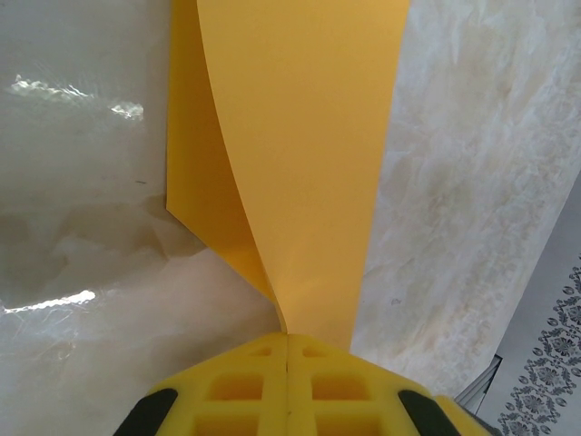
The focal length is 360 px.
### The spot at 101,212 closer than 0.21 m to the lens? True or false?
True

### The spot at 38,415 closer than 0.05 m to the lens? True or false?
False

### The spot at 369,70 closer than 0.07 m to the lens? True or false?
False

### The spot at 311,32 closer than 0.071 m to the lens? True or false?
False

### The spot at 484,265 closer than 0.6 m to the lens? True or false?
True

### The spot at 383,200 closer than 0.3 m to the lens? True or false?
True

